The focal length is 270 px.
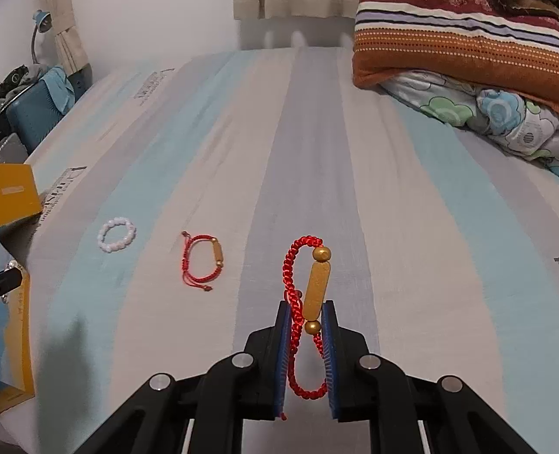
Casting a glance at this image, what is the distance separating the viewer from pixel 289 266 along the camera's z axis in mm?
145

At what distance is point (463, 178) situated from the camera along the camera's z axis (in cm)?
41.5

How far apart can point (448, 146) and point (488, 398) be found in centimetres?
51.8

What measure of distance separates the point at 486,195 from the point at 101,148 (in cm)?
90.5

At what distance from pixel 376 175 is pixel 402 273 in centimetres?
19.4

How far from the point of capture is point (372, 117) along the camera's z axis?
0.576 meters

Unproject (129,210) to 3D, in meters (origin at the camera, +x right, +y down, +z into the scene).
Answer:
(-0.257, -0.031, 0.403)

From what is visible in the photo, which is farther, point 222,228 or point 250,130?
point 250,130

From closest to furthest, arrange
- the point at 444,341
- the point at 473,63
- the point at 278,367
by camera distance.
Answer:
the point at 278,367 → the point at 444,341 → the point at 473,63

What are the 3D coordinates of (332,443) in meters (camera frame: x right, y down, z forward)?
(0.044, 0.200, 0.184)

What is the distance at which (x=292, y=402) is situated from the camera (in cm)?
21.3

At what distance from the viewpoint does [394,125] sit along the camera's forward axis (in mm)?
551

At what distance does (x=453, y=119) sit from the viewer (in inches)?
22.06

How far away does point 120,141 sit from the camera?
1.946ft

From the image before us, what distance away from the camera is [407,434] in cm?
4.1

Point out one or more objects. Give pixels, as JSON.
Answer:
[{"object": "red cord bracelet", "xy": [307, 309]}]

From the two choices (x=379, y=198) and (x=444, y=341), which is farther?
(x=379, y=198)

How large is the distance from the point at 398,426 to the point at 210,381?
51 mm
